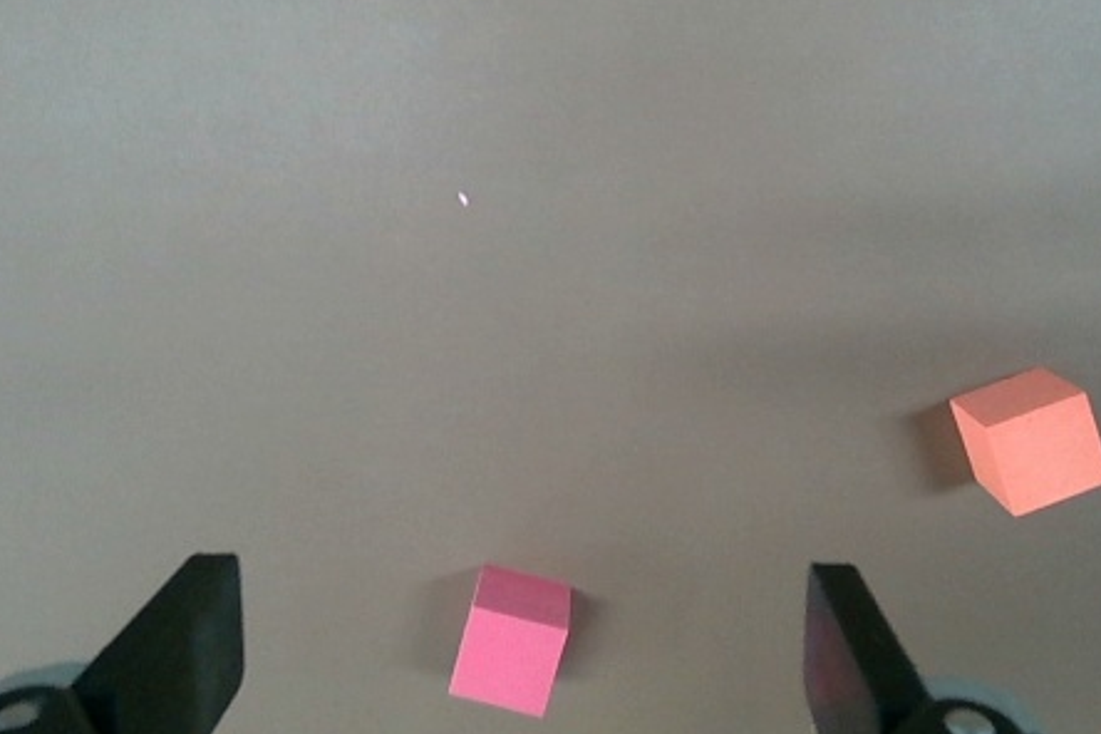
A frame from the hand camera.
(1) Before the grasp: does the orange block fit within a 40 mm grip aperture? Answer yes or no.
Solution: no
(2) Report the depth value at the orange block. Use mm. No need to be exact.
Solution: 560 mm
